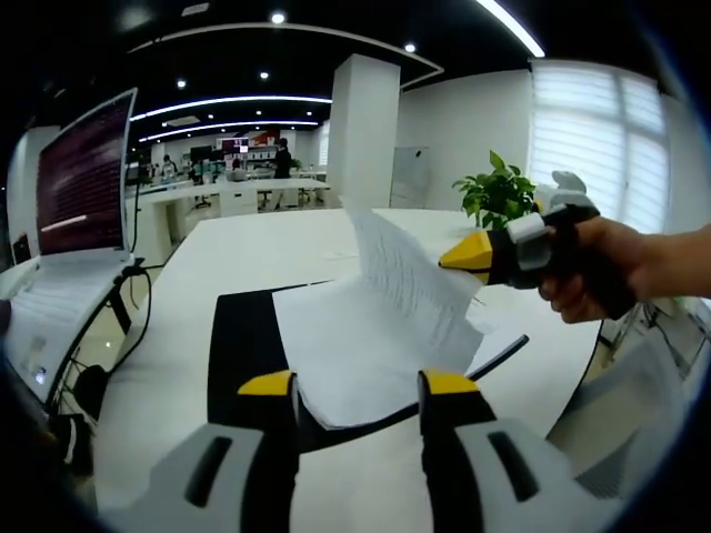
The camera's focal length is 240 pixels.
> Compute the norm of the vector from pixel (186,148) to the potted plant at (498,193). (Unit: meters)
About 7.89 m
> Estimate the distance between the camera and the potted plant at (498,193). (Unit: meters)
About 0.79 m
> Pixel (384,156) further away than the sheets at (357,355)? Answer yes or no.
Yes
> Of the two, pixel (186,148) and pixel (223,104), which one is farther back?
Pixel (186,148)
